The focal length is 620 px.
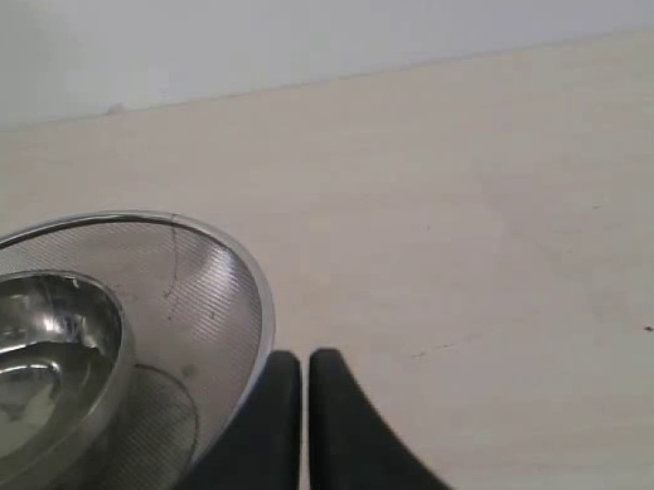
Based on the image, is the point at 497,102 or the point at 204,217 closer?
the point at 204,217

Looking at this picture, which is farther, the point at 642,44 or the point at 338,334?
the point at 642,44

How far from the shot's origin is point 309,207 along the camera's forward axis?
0.478 m

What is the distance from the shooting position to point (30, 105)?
2.207 feet

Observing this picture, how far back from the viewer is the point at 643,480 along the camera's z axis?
0.274 metres

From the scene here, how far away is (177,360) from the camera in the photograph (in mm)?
355

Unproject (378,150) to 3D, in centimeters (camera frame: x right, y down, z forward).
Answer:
(4.4, -8.2, 53.4)

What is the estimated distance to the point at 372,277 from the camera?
15.81 inches

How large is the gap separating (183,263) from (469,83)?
0.378 metres

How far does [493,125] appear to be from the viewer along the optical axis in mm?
539

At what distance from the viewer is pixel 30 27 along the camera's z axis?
61.7 centimetres

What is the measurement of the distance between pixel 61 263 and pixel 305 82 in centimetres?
38.1

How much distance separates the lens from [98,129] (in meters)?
0.655

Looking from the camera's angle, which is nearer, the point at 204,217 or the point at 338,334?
the point at 338,334

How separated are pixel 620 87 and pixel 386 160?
22.6 centimetres

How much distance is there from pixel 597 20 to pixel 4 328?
2.000 feet

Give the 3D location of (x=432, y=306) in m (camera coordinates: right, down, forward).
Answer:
(0.063, 0.037, 0.373)
